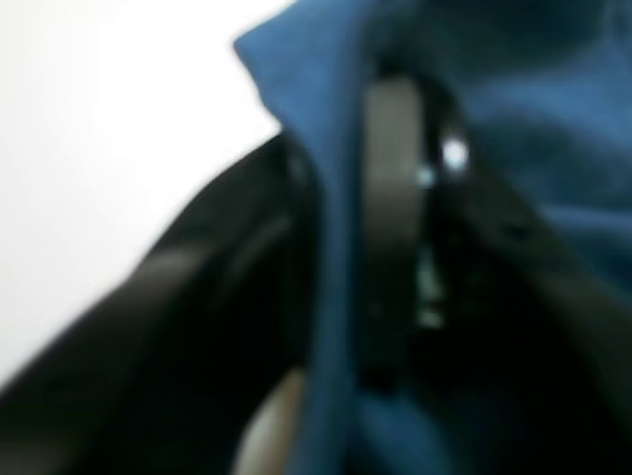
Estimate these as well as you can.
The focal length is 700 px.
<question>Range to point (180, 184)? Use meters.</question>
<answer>0.164 meters</answer>
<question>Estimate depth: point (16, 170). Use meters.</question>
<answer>0.166 meters</answer>
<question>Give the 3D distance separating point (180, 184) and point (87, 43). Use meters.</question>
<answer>0.047 meters</answer>
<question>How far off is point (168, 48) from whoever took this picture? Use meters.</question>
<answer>0.176 meters</answer>
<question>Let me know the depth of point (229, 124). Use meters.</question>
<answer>0.169 meters</answer>
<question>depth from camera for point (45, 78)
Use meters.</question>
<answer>0.174 meters</answer>
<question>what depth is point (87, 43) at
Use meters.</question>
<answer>0.177 meters</answer>
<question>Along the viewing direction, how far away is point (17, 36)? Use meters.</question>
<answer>0.179 meters</answer>
